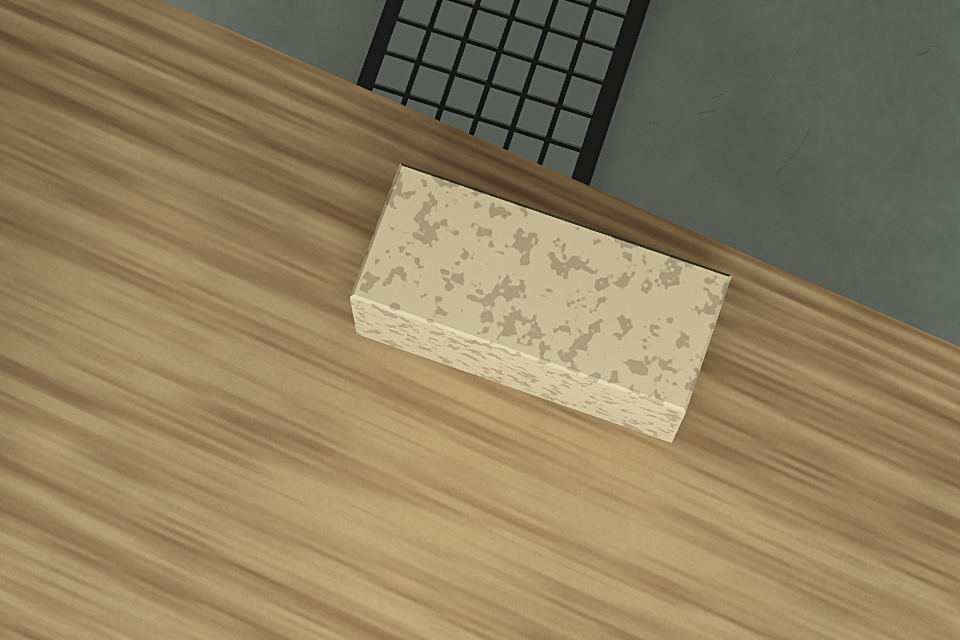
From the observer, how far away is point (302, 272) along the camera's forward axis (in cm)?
62.7

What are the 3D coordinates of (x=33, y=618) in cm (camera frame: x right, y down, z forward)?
(-11.1, 7.4, 60.6)

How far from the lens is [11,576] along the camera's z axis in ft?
1.996

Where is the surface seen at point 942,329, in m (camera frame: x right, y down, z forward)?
(0.235, 0.005, 1.245)

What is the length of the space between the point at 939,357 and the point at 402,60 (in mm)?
670

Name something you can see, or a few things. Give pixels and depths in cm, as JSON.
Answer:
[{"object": "box", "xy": [537, 302], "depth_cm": 58.3}]

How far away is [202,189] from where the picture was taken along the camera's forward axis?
631 mm

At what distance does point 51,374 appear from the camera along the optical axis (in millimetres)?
620

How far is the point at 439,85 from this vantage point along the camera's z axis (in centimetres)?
125.5

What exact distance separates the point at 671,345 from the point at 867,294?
68.5 centimetres

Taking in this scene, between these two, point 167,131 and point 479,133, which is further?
point 479,133

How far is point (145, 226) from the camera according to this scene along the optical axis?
24.77 inches

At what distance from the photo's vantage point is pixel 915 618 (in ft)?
1.993

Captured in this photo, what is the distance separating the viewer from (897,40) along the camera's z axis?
128.0 centimetres

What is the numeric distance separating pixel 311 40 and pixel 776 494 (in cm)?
70.9

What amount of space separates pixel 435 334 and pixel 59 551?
11.0 cm
